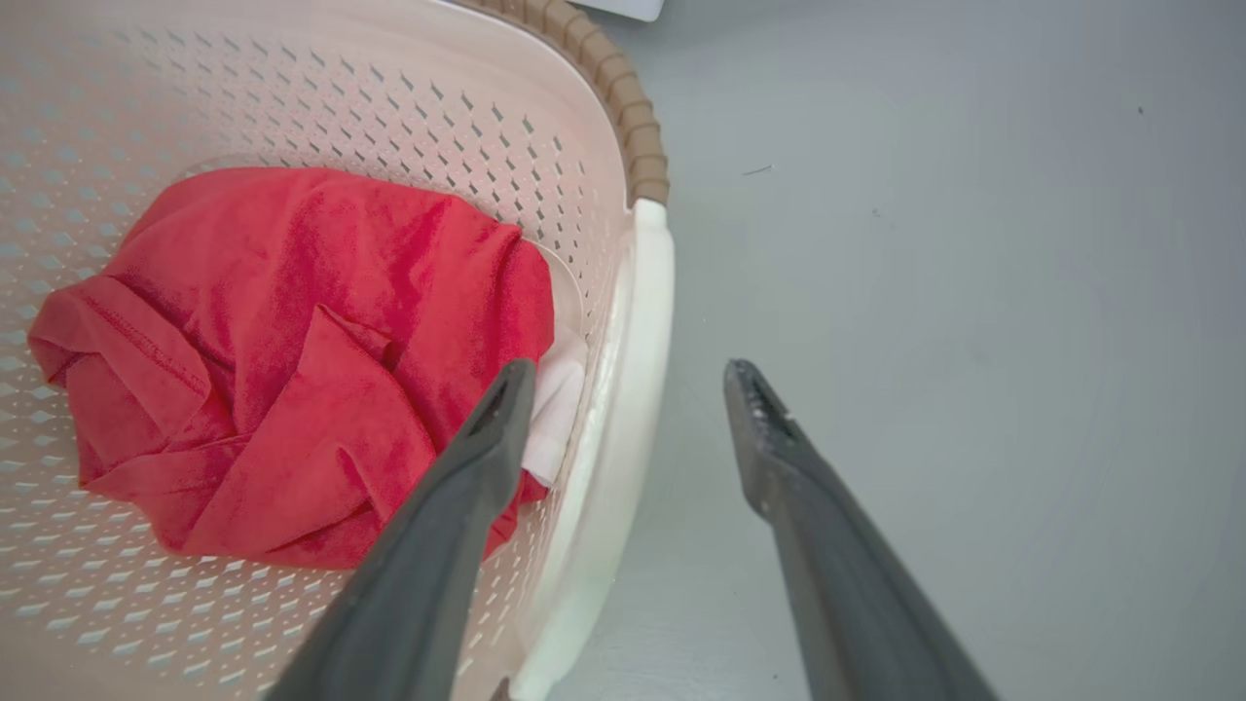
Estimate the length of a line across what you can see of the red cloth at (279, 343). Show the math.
Actual size ~ 17.7 cm
Edges: (137, 504), (414, 190)
Size in the image = sqrt((414 - 137)**2 + (504 - 190)**2) = 419 px
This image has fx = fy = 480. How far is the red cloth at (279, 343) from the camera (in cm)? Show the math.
Depth = focal length * actual size / size in the image = 480 * 17.7 / 419 = 20.3 cm
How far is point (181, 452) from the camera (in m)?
0.192
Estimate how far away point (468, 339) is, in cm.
23.1
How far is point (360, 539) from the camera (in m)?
0.203
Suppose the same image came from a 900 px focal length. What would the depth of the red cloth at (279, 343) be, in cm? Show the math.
Depth = focal length * actual size / size in the image = 900 * 17.7 / 419 = 38.0 cm
